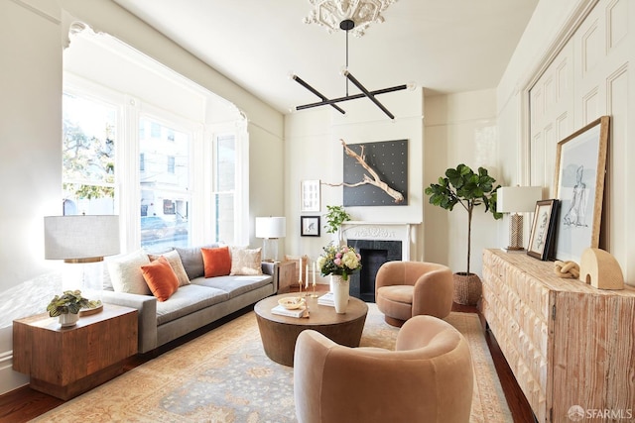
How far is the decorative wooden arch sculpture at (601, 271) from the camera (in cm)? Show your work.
Edges: (579, 275), (623, 275)
True size ≈ 20.7 cm
Size in the image = 623 - 579 = 44 px
Focal length ≈ 320 px
Distance from the camera = focal length · true size / size in the image = 320 · 20.7 / 44 = 150.5 cm
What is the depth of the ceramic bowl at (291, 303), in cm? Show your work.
Edges: (278, 303), (305, 303)
True size ≈ 25.4 cm
Size in the image = 305 - 278 = 27 px
Distance from the camera = focal length · true size / size in the image = 320 · 25.4 / 27 = 301.0 cm
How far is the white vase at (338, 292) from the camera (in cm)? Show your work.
Edges: (339, 275), (340, 313)
True size ≈ 33.8 cm
Size in the image = √((340 - 339)² + (313 - 275)²) = 38 px
Distance from the camera = focal length · true size / size in the image = 320 · 33.8 / 38 = 284.6 cm
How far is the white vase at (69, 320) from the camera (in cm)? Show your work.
Edges: (58, 321), (79, 318)
True size ≈ 14.5 cm
Size in the image = √((79 - 58)² + (321 - 318)²) = 21 px
Distance from the camera = focal length · true size / size in the image = 320 · 14.5 / 21 = 221.0 cm
